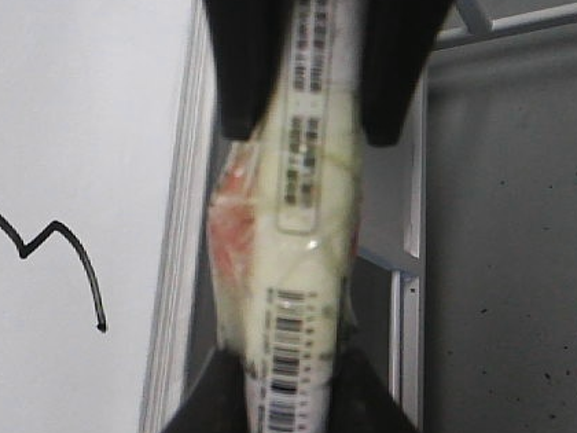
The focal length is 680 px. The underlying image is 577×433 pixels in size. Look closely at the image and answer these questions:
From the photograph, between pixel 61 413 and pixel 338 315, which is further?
pixel 61 413

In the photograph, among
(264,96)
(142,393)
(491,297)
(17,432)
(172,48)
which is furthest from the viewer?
(491,297)

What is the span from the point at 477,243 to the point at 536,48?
1.132ft

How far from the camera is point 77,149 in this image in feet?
1.029

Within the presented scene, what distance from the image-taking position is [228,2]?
8.6 cm

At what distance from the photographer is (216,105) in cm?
34.6

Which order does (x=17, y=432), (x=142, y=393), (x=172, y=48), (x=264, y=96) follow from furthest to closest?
(x=172, y=48)
(x=142, y=393)
(x=17, y=432)
(x=264, y=96)

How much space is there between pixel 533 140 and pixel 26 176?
953 mm

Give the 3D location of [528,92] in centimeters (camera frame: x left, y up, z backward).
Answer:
(-39.7, 20.5, -112.3)

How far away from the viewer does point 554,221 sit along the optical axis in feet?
3.433

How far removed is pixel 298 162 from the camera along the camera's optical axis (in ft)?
0.314

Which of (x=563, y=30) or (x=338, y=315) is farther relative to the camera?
(x=563, y=30)

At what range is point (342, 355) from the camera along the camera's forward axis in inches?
4.26

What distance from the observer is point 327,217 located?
97 millimetres

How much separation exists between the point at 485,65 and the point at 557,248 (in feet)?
1.135

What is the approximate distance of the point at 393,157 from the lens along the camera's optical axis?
67.7 cm

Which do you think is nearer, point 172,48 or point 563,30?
point 172,48

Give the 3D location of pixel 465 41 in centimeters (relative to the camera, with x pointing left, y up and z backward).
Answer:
(-29.6, 29.2, -113.3)

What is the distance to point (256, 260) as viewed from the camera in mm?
100

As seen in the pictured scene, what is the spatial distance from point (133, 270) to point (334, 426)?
0.230 m

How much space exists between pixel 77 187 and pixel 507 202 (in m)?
0.901

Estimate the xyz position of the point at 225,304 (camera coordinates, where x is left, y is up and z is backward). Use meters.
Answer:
(0.010, -0.014, -0.109)

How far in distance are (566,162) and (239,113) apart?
1.062 metres
